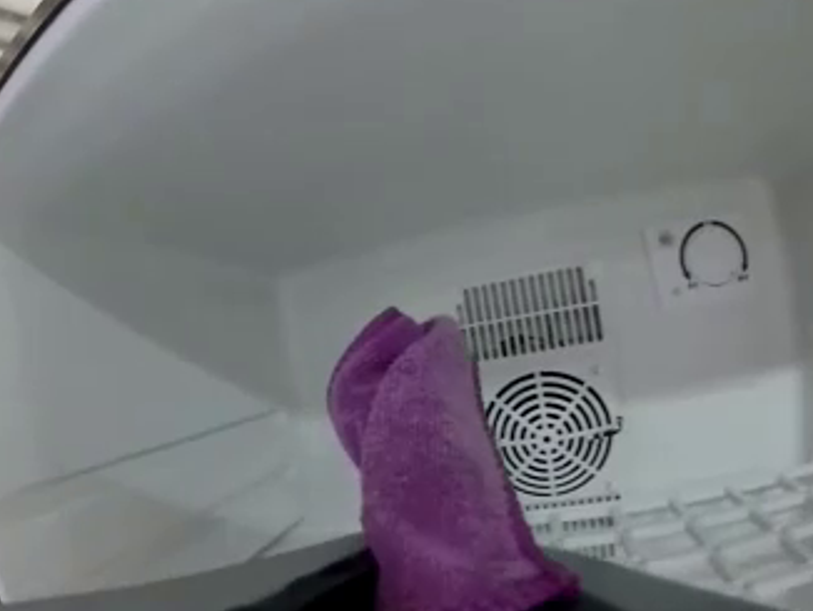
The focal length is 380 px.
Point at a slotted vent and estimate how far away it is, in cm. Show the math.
Location: (542, 310)
Opposite edges: (522, 278), (536, 352)
Size in the image = sqrt((536 - 522)^2 + (352 - 278)^2) = 75 px
Real size: about 4.3 cm
Distance from the camera = focal length * real size / size in the image = 380 * 4.3 / 75 = 21.8 cm
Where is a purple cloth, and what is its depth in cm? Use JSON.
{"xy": [450, 537], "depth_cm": 8.0}
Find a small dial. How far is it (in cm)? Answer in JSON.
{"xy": [709, 253], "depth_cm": 18.7}
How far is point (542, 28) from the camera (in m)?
0.073
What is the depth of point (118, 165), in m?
0.089
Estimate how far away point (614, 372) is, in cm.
20.6
